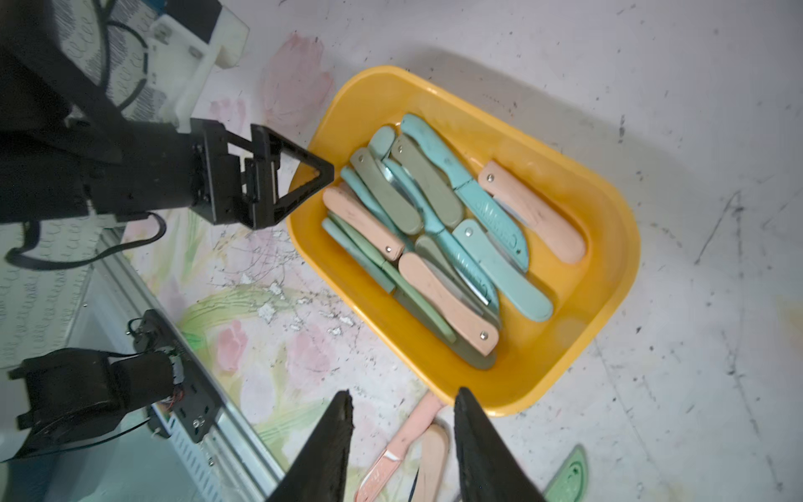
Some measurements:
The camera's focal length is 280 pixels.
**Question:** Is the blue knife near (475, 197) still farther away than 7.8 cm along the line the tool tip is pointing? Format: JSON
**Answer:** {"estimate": true}

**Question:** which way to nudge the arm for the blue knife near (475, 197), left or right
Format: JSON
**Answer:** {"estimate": "right"}

